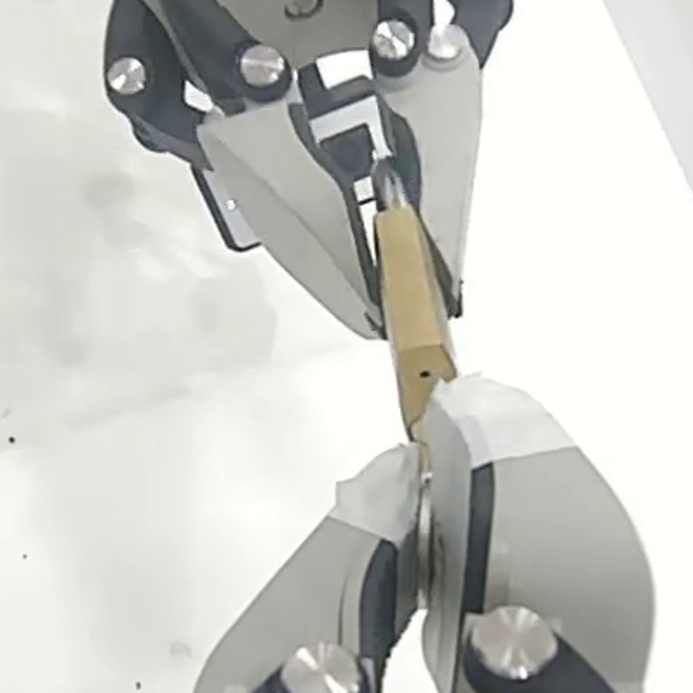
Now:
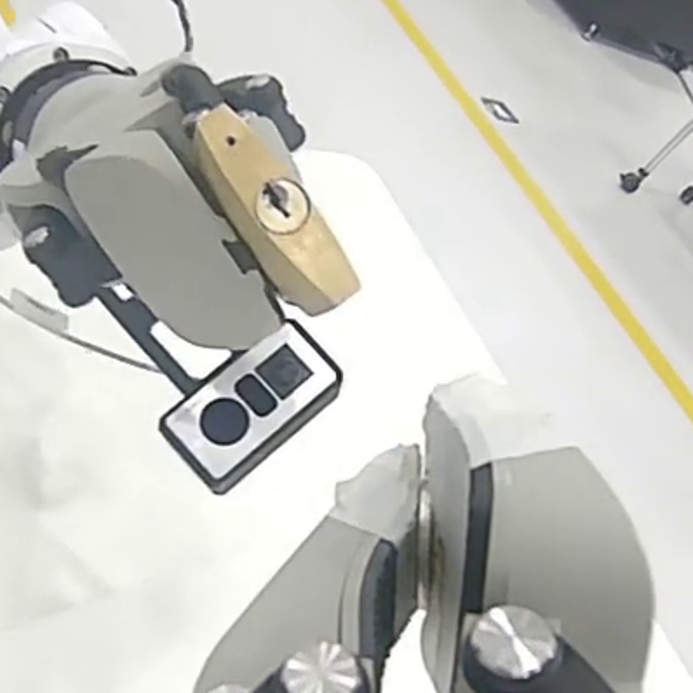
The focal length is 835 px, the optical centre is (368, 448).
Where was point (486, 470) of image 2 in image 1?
moved
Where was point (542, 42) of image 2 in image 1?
out of view
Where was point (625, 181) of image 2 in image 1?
out of view
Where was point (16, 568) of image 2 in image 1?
[60, 353]
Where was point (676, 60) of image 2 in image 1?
out of view
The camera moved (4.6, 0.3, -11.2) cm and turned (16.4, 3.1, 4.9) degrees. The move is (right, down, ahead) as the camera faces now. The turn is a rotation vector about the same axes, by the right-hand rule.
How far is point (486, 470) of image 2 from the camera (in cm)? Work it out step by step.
In image 1: it moved, so can't triangulate
Depth by eye ~ 10.5 cm
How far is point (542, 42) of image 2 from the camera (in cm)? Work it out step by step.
In image 1: out of view, so can't triangulate
Depth by eye ~ 383.9 cm
